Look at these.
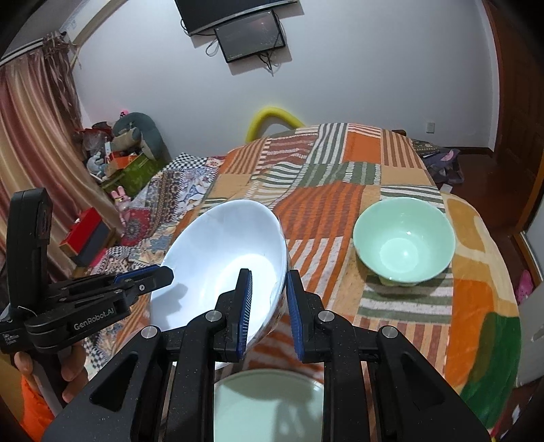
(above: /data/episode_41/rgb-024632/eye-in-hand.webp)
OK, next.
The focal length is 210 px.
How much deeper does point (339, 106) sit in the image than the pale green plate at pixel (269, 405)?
41.6 in

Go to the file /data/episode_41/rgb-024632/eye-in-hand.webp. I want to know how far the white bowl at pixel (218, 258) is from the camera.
7.9 in

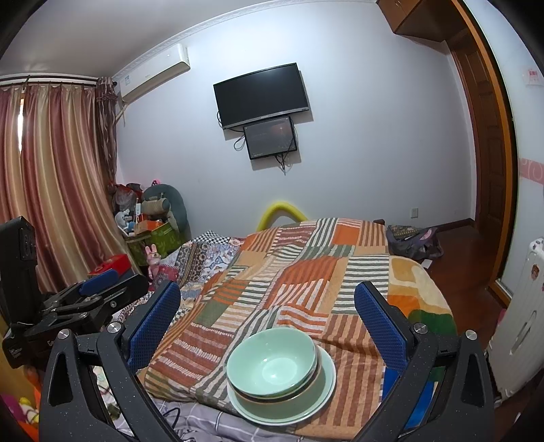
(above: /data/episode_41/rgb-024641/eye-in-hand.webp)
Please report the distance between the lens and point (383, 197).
64.7 in

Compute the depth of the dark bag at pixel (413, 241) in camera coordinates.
51.4 in

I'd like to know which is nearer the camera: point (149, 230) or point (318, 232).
Point (318, 232)

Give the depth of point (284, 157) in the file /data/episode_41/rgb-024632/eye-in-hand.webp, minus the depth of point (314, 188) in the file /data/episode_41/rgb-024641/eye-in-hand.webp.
-41.5 in

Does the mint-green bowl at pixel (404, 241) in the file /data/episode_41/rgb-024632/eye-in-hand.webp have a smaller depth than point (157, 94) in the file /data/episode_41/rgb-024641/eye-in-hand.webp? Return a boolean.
True

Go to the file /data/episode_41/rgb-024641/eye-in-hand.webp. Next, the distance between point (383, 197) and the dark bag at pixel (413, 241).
20.0 in

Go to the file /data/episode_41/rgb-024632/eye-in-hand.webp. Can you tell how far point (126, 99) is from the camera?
49.4 in

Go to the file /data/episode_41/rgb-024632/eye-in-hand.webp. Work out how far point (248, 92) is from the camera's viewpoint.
48.8 in

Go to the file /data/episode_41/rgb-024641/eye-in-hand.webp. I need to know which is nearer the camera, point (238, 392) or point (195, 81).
Point (238, 392)

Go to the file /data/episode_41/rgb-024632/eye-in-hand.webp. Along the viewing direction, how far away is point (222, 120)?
55.2 in

